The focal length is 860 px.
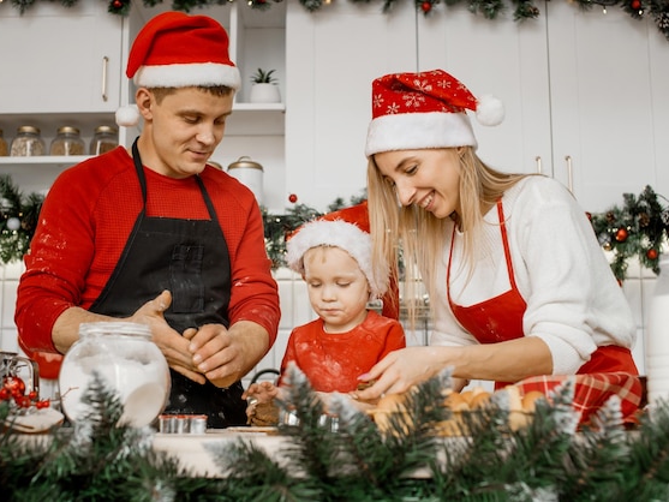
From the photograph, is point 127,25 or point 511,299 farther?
point 127,25

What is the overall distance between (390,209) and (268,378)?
1726 mm

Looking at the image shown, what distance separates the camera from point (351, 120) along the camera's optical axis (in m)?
3.30

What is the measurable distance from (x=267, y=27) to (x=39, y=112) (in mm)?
1002

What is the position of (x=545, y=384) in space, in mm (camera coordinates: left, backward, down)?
(-256, -1039, 162)

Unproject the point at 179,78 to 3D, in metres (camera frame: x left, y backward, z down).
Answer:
(0.32, -1.75, -0.35)

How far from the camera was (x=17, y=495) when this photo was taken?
720 mm

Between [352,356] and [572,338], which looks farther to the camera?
[352,356]

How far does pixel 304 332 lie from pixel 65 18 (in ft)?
6.44

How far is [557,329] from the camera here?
4.46 feet

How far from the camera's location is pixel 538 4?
337 cm

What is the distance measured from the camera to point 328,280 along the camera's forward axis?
80.0 inches

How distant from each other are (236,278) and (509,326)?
23.1 inches

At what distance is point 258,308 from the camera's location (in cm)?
175

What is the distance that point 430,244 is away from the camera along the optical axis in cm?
178

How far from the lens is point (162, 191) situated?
5.94 feet

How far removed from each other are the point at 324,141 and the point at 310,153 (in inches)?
2.9

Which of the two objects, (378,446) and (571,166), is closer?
(378,446)

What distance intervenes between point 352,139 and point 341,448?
2.63 meters

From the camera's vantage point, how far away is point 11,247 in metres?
3.11

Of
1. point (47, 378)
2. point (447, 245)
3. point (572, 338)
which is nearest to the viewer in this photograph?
point (572, 338)

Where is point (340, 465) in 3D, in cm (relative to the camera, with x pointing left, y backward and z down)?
(-1, -74, 18)

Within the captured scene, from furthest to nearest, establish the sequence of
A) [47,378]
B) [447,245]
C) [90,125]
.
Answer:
1. [90,125]
2. [47,378]
3. [447,245]
